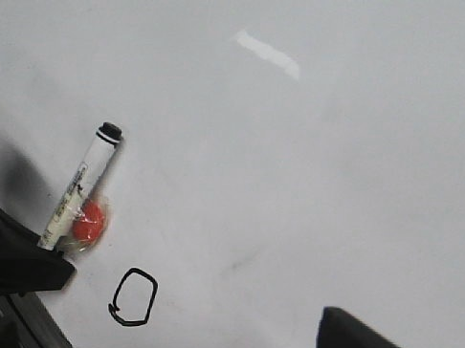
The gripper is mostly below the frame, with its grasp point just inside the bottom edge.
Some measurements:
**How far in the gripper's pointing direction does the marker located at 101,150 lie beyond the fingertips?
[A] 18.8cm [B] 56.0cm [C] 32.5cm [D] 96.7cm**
[A] 18.8cm

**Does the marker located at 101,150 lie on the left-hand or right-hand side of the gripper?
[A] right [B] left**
[B] left

